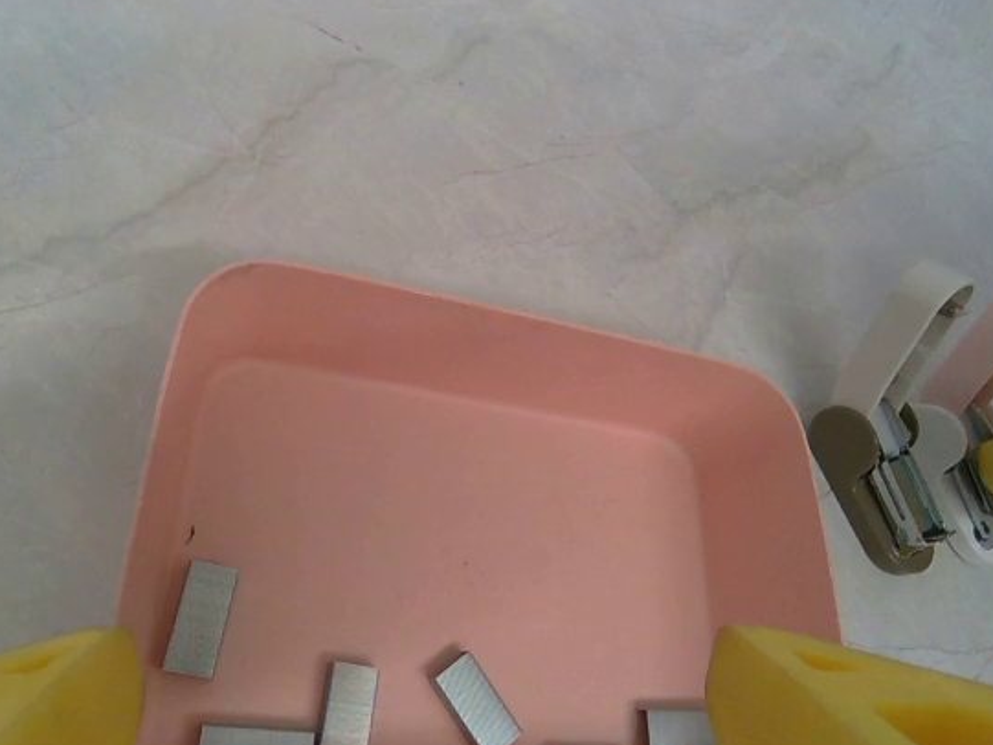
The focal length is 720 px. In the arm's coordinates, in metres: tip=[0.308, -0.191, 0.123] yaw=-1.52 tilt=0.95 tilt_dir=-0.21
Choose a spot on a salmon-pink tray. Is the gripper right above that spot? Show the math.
Salmon-pink tray: at (448, 345)
Where the gripper would land: (283, 701)
Offset right in the picture ≈ 0.035 m
Offset up in the picture ≈ 0.092 m
Picture right, in the arm's axes = (cos(yaw), sin(yaw)) = (cos(-1.52), sin(-1.52)) = (0.051, -0.999)
Picture up, in the arm's axes = (-sin(yaw), cos(yaw)) = (0.999, 0.051)
Move = offset right · picture right + offset up · picture up = 0.035 · (0.051, -0.999) + 0.092 · (0.999, 0.051) = (0.094, -0.030) m
New position = tip + move = (0.308, -0.191) + (0.094, -0.030) = (0.402, -0.221) m
Length of the move = √(0.094² + (-0.030)²) = 0.099 m
Lined up (within 0.02 m)? 0.099 ≥ 0.02, so no
